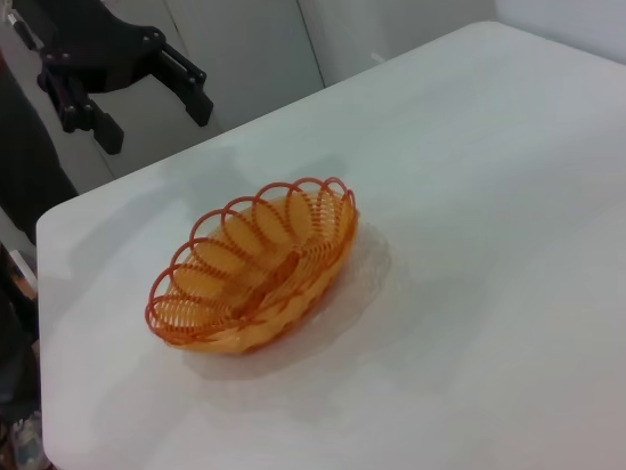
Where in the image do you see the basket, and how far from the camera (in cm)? (255, 268), 56.8 cm
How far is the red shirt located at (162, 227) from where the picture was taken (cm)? No red shirt in view, so I can't say.
